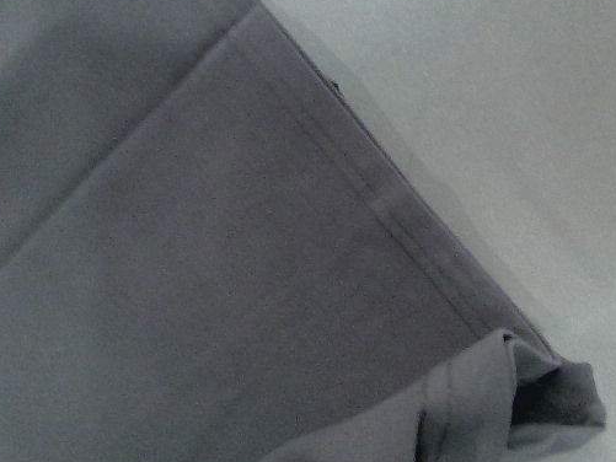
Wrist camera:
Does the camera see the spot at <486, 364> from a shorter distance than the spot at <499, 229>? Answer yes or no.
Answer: Yes.
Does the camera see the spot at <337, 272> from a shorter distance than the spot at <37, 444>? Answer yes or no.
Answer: Yes.
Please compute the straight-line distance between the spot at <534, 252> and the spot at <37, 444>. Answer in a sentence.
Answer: The distance separating the spot at <534, 252> and the spot at <37, 444> is roughly 25.4 centimetres.
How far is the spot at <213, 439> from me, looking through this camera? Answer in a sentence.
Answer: From the lens, the spot at <213, 439> is about 26.3 centimetres away.
